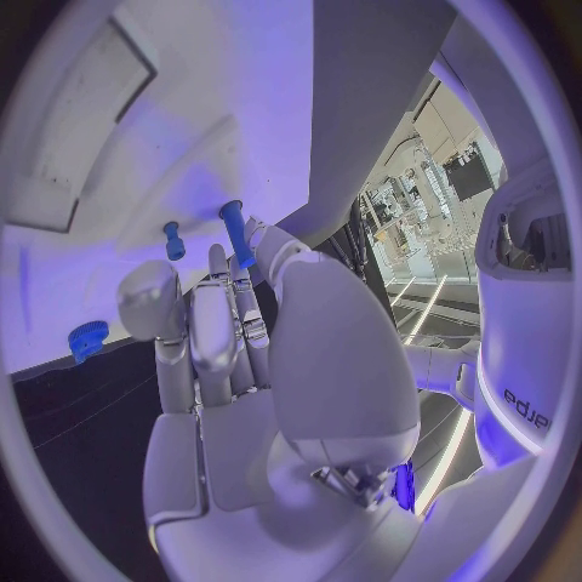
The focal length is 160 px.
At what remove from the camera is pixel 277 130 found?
0.087 metres

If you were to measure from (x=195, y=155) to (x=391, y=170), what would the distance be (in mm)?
2796

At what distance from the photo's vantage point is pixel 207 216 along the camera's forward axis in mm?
120

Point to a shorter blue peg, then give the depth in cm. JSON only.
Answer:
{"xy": [173, 240], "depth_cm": 9.5}

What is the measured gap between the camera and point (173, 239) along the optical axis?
95 mm

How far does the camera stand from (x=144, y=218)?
0.078m

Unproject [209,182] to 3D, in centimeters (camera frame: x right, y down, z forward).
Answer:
(-5.0, -5.7, 9.3)

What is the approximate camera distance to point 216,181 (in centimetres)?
9.6

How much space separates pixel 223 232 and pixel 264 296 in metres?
0.465

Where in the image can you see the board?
(183, 121)

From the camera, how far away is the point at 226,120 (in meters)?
0.064

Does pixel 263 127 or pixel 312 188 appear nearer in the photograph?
pixel 263 127

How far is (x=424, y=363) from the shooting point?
28.9 centimetres

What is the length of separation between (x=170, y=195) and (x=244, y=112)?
5.8 centimetres

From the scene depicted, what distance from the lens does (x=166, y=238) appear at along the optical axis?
0.106 metres

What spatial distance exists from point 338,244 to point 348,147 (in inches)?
21.41

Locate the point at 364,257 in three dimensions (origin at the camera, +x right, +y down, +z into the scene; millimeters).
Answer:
(324, -107, 618)

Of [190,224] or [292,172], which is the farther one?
[292,172]

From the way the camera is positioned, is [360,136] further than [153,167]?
Yes
